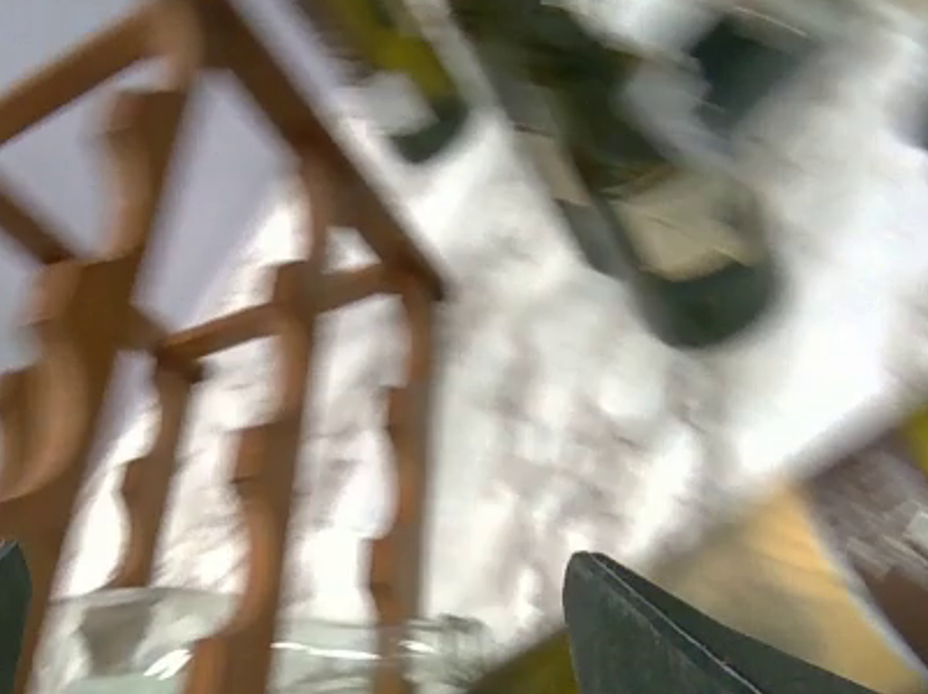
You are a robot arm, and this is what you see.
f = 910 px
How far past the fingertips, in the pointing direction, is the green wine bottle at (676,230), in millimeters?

248mm

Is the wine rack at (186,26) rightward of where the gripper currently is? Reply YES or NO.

NO

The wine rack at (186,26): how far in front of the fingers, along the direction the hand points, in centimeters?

32.4cm

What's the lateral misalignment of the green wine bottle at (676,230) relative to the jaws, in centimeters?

right 15.5cm

